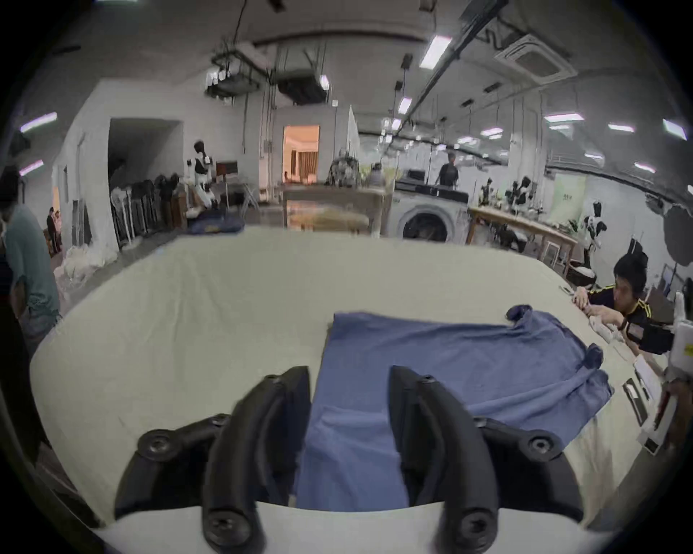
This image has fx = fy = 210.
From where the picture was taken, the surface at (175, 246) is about 73.4 centimeters away.
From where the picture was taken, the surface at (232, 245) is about 76.0 centimeters away.
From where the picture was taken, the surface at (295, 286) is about 52.4 centimeters away.
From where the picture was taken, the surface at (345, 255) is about 75.7 centimeters away.
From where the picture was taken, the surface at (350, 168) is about 149.8 centimeters away.
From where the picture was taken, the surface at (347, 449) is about 19.4 centimeters away.
